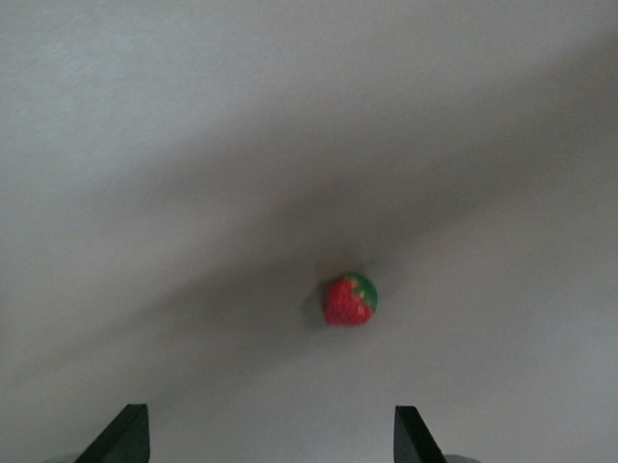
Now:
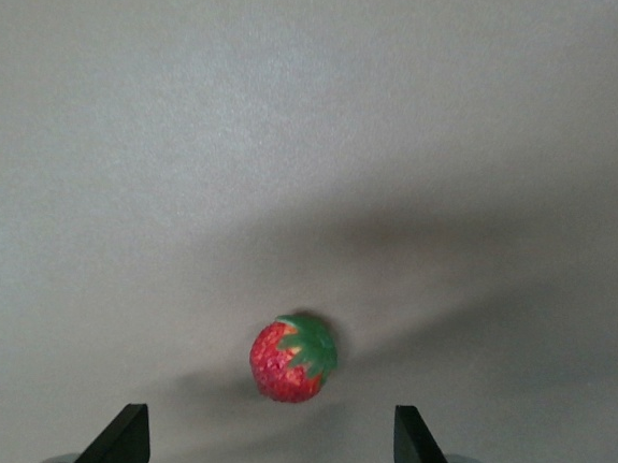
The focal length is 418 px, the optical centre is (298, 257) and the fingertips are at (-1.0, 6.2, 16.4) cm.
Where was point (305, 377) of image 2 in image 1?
[368, 311]
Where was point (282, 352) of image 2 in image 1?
[354, 298]
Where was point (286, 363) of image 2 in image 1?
[358, 304]
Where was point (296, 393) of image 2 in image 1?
[361, 320]
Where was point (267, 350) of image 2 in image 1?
[344, 297]
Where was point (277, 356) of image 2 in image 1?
[352, 300]
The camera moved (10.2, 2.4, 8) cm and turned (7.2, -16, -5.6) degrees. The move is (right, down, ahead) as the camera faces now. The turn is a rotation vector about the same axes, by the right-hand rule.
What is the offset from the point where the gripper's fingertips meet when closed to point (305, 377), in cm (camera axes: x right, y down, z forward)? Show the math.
Match in image 1: (368, 311)
Lens distortion: small
Corrected for the turn = (368, 311) rotated by (-7.2, 16, 5.6) degrees = (492, 387)
Parallax in x = 492 - 305 = 187 px
Pixels from centre = 492 - 298 = 194 px
Depth = (focal length × move right - pixels from centre × move ahead) / parallax = (418 × 10.2 - 194 × 8) / 187 = (4263.6 - 1552) / 187 = 2711.6 / 187 = 14.5 cm
Right of the camera = (x - centre x) × depth / focal length = (305 - 298) × 14.5 / 418 = 0.2 cm
Down from the camera = (y - centre y) × depth / focal length = (377 - 257) × 14.5 / 418 = 4.2 cm
Offset = (right, down, depth) - fingertips = (0.2, 4.2, 14.5) - (-1.0, 6.2, 16.4) = (1.2, -2.0, -1.9) cm
Between the fingers? no
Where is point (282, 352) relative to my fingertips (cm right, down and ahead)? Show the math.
Match in image 1: (354, 298)
Lens distortion: small
Corrected for the turn = (354, 298) rotated by (-7.2, 16, 5.6) degrees = (476, 370)
Parallax in x = 476 - 282 = 194 px
Pixels from centre = 476 - 298 = 178 px
Depth = (focal length × move right - pixels from centre × move ahead) / parallax = (418 × 10.2 - 178 × 8) / 194 = (4263.6 - 1424) / 194 = 2839.6 / 194 = 14.6 cm
Right of the camera = (x - centre x) × depth / focal length = (282 - 298) × 14.6 / 418 = -0.6 cm
Down from the camera = (y - centre y) × depth / focal length = (352 - 257) × 14.6 / 418 = 3.3 cm
Offset = (right, down, depth) - fingertips = (-0.6, 3.3, 14.6) - (-1.0, 6.2, 16.4) = (0.4, -2.9, -1.8) cm
Between the fingers? no
